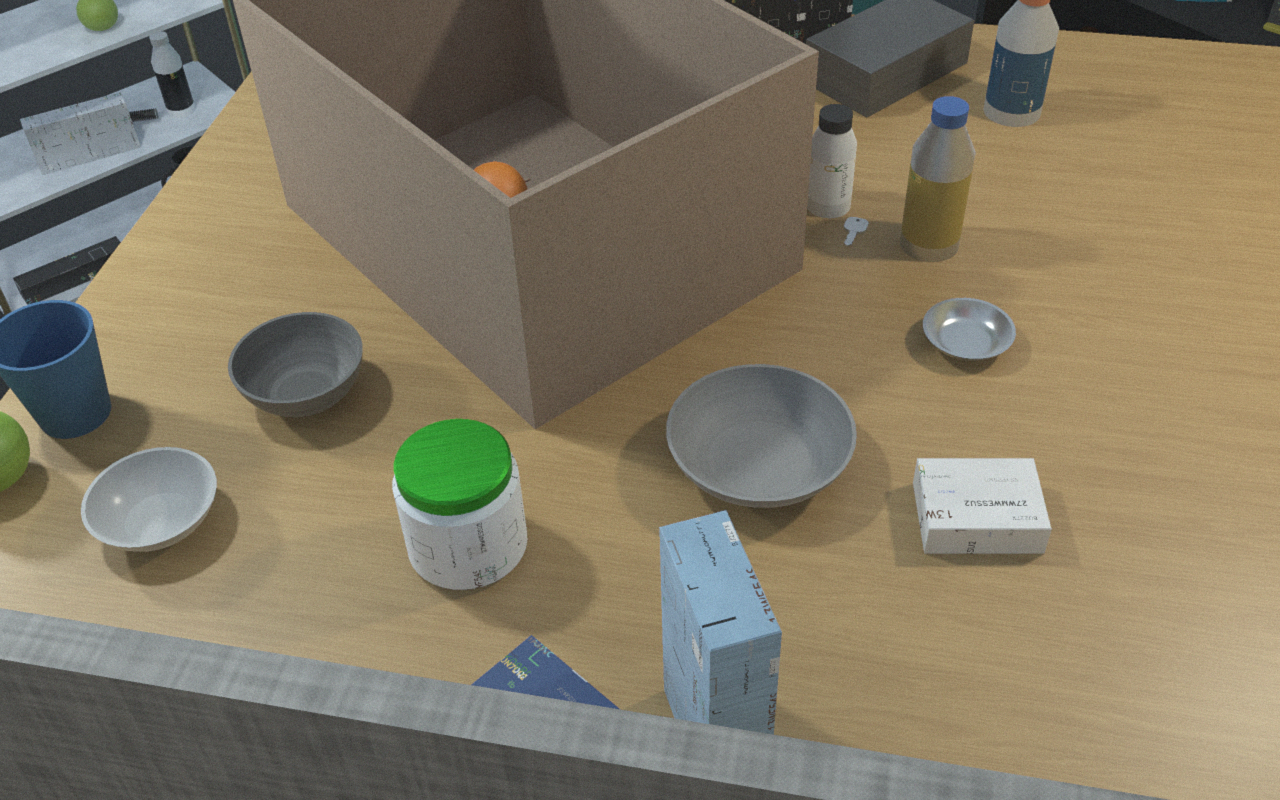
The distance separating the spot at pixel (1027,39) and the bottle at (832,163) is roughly 24.9 cm.
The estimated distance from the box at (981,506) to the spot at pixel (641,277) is 31.3 cm.
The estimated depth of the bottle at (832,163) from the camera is 121.0 cm.
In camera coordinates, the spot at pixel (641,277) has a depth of 105.4 cm.
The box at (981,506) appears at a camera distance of 96.3 cm.
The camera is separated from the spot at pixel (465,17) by 130.1 cm.
